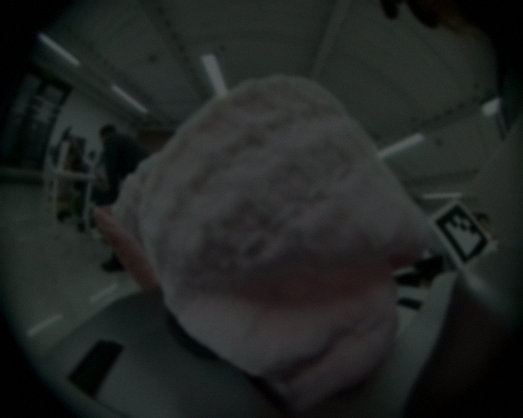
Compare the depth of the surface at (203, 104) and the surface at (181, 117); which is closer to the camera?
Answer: The surface at (203, 104)
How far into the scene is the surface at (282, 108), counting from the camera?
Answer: 0.06 meters
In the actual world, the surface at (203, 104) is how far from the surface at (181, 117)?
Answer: 1.45 meters
